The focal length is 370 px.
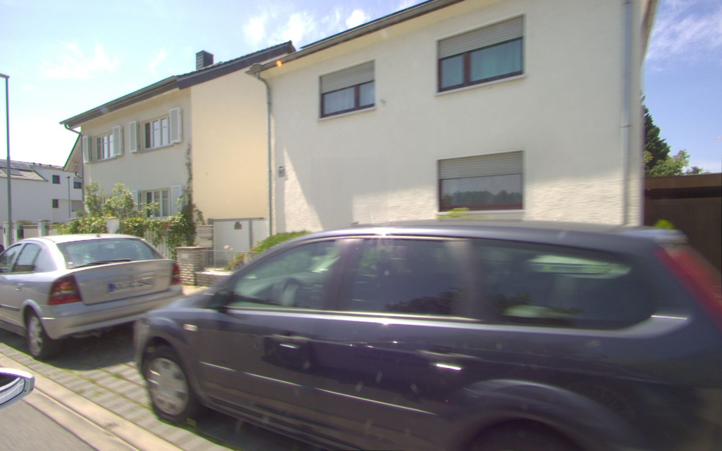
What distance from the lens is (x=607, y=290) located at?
2.50 m

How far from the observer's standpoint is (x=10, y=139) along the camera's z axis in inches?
647

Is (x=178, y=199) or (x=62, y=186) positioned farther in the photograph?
(x=62, y=186)

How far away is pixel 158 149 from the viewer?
15.4m

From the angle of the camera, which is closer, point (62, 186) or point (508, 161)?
point (508, 161)

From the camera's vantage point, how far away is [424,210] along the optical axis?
30.3 feet

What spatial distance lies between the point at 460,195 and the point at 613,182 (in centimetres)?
317

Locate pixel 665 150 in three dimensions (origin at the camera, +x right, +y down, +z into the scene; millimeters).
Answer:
(37442, -9721, 45446)

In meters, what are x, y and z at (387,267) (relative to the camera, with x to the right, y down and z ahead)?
(0.16, 0.21, 2.33)

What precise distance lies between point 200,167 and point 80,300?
11.1 meters

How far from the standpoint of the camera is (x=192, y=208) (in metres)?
14.2

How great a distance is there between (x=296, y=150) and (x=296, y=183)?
101cm

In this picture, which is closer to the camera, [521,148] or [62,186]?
[521,148]

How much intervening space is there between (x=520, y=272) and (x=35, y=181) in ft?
191

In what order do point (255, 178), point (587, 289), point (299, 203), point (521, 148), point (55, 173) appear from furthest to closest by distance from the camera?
point (55, 173), point (255, 178), point (299, 203), point (521, 148), point (587, 289)

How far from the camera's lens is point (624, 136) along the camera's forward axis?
694cm

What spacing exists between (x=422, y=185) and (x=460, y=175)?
3.11 feet

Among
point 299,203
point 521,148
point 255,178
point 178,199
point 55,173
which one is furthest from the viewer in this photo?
point 55,173

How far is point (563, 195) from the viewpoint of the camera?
7539mm

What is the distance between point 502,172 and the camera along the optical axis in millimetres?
8295

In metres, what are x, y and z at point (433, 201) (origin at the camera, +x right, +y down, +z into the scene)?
(1.79, -0.73, 9.11)

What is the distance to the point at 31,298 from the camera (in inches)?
172

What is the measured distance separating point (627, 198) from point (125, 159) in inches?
744
